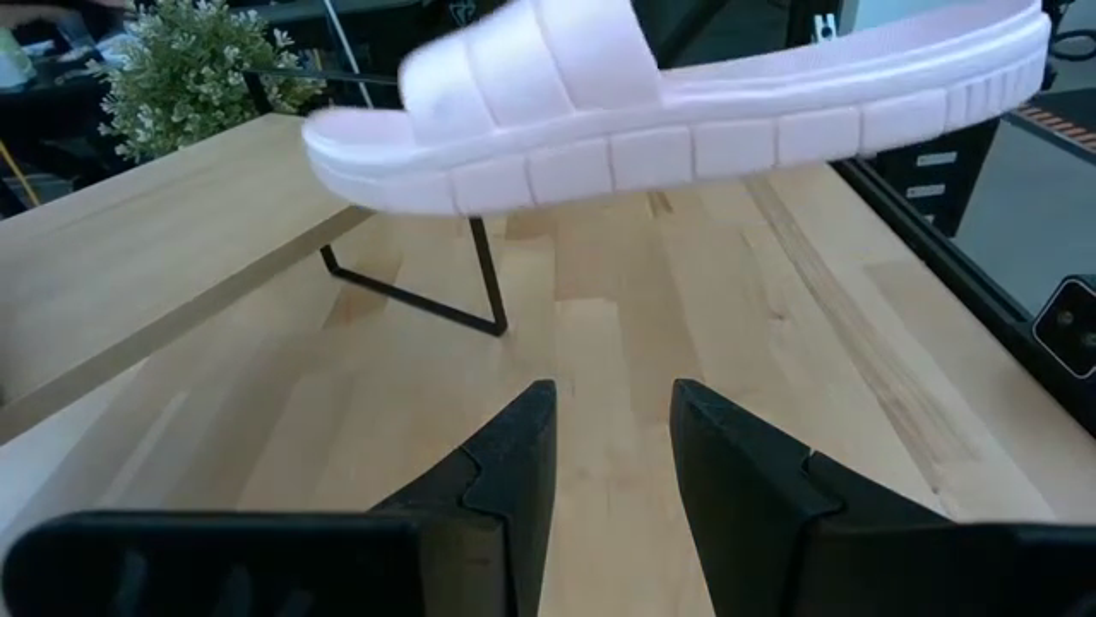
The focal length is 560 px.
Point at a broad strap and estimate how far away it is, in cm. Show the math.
Pixel: (550, 60)
Edges: (402, 86), (642, 39)
Apparent size = sqrt((642 - 402)^2 + (86 - 39)^2) = 245 px
True size: about 7.5 cm
Depth = focal length * true size / apparent size = 560 * 7.5 / 245 = 17.1 cm
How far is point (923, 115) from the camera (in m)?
0.16
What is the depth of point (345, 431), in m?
0.38
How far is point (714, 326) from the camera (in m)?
0.42
